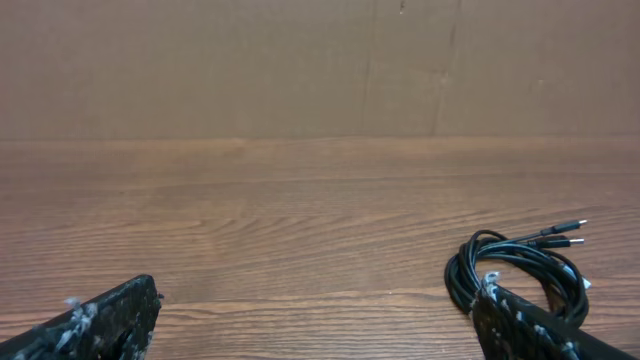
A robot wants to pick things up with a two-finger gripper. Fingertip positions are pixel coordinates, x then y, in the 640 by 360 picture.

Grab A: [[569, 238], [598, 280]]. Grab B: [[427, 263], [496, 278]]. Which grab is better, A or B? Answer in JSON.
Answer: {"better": "B", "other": "off_balance"}

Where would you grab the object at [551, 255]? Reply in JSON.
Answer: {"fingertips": [[445, 253], [485, 272]]}

